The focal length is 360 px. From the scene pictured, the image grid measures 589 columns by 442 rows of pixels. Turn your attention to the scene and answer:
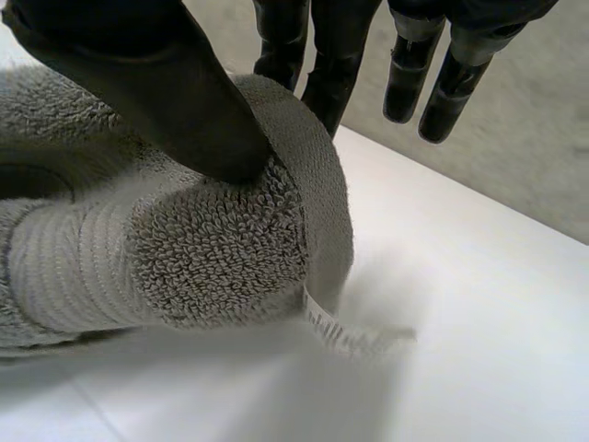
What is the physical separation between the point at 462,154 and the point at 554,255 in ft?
0.61

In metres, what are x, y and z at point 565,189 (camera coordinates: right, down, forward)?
(0.373, -0.039, 0.488)

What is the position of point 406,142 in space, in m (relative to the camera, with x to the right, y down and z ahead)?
(0.186, -0.123, 0.585)

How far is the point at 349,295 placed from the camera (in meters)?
0.33

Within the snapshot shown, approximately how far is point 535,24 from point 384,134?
238 mm

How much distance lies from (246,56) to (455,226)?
49.9 cm

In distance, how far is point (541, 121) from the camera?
48.0cm

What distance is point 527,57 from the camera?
46.7 cm

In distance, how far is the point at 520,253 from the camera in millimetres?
436

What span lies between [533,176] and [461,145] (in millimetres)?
105

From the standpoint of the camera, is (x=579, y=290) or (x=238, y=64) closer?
(x=579, y=290)

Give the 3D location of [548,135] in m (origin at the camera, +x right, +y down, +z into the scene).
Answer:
(0.344, -0.110, 0.482)

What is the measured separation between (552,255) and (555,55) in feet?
0.82

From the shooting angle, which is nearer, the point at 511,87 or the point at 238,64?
the point at 511,87

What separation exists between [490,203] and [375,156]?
0.589 feet

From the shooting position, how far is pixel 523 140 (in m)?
0.50

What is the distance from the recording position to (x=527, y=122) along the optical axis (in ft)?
1.60

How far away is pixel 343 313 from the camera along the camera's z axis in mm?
315

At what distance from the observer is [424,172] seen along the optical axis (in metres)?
0.55

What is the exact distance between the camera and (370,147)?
1.879 feet

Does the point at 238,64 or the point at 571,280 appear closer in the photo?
the point at 571,280
